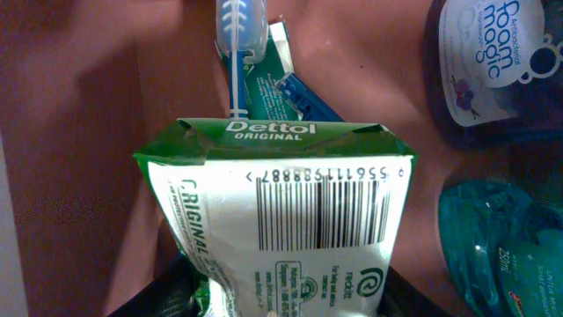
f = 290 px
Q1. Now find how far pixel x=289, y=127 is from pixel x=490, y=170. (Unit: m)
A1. About 0.13 m.

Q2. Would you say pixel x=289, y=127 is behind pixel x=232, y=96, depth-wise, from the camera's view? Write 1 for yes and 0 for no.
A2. 0

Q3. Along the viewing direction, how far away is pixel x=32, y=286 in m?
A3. The depth is 0.07 m.

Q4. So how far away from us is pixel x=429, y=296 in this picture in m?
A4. Pixel x=429, y=296 sits about 0.15 m away.

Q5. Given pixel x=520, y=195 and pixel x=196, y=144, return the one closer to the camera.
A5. Pixel x=196, y=144, it seems.

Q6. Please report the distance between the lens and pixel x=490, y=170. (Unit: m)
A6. Estimated at 0.15 m.

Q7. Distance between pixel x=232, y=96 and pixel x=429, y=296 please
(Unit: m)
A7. About 0.15 m.

